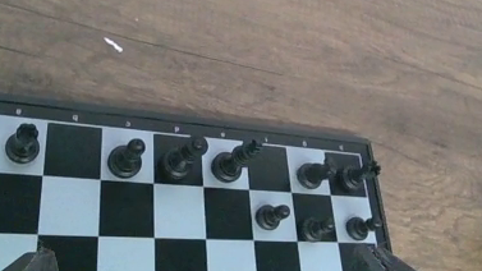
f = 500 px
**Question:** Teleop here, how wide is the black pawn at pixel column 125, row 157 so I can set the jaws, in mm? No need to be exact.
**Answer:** Approx. 22mm.

